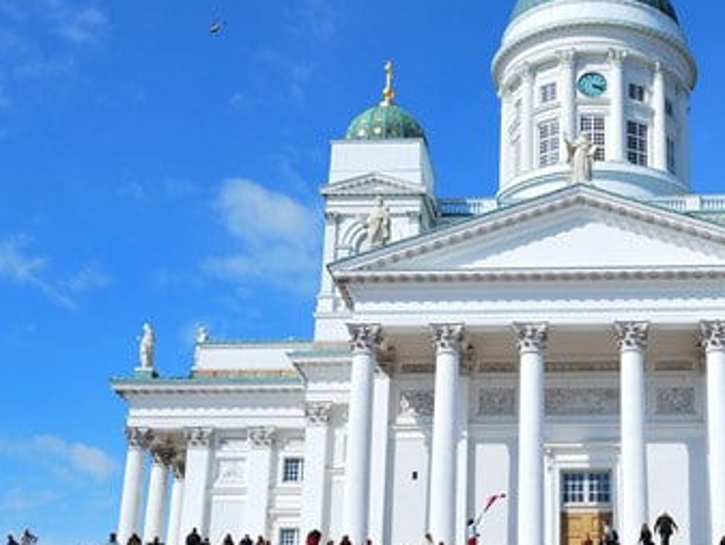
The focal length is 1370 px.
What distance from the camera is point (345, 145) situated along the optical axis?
5532 cm

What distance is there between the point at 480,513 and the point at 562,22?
2334cm

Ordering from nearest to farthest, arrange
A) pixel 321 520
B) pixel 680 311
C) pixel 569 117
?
pixel 680 311 < pixel 321 520 < pixel 569 117

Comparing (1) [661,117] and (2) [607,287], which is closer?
(2) [607,287]

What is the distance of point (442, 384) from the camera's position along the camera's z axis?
38352mm

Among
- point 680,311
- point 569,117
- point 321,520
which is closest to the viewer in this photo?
point 680,311

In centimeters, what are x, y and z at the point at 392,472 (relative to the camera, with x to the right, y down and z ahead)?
(92, 607, 4186)

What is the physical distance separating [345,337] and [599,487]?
41.9 ft

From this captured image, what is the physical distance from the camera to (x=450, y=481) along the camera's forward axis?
37524mm

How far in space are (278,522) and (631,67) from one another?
2305cm

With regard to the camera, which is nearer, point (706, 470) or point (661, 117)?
point (706, 470)

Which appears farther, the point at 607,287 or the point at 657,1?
the point at 657,1

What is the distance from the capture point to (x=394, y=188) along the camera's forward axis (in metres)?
53.5

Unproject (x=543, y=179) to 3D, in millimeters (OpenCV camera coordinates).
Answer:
(6953, -3585, 52675)

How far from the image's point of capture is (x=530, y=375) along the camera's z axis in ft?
125

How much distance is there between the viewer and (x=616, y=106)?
5419cm

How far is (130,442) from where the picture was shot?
51.0 metres

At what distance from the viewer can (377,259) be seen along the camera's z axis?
3957 centimetres

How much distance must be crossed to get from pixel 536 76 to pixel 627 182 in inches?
287

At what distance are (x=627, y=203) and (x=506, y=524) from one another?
1018 cm

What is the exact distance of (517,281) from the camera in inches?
1537

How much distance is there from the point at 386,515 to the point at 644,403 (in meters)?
8.04

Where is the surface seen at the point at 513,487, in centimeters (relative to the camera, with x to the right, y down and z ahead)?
(451, 647, 4101)
